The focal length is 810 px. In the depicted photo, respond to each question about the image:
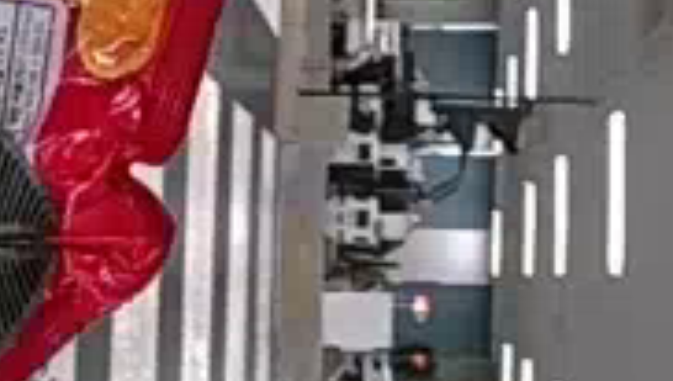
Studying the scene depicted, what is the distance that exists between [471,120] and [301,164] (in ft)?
5.17

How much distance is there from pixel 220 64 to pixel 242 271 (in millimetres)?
1409

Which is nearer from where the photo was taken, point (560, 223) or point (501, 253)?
point (560, 223)

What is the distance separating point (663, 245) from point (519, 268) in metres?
6.47

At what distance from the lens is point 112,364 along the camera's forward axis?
9.896ft

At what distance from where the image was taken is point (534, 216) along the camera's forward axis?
33.914 ft

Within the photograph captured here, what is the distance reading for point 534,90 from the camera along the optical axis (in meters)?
10.50

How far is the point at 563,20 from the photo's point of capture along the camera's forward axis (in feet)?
28.26

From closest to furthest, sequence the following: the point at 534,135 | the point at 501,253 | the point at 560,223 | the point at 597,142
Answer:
the point at 597,142 < the point at 560,223 < the point at 534,135 < the point at 501,253

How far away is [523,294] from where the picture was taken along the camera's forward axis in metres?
11.15

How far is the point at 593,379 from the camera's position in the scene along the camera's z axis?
271.84 inches

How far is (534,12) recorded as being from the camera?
10683mm

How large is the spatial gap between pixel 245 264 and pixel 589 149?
3.55 m

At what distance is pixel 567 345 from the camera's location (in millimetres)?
8033

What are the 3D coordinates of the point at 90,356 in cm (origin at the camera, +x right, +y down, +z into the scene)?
(-89.1, 60.3, 282.9)

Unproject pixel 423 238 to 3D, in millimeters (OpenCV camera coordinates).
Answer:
(1658, 949, 15635)

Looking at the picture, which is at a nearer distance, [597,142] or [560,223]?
[597,142]
